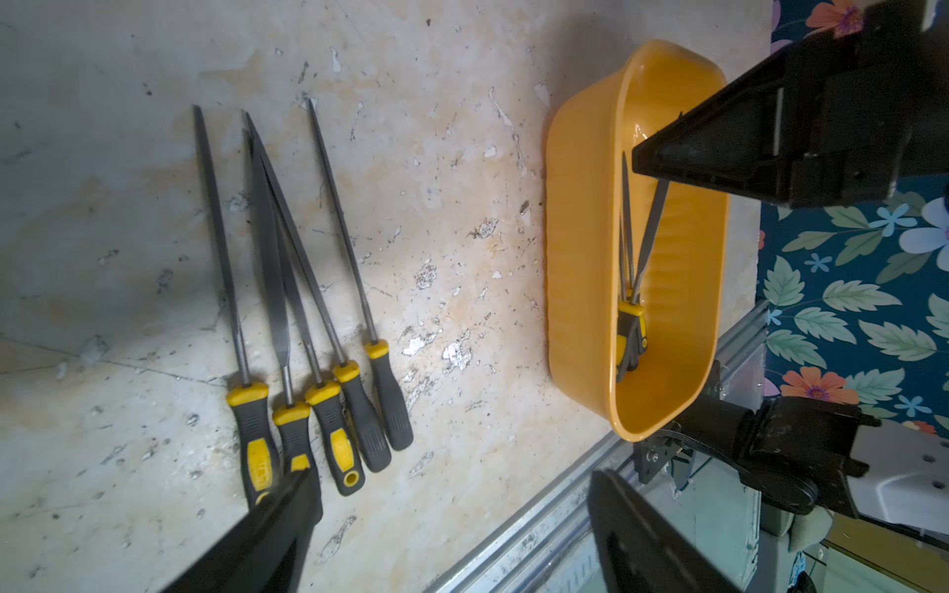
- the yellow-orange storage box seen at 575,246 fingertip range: 6.8 inches
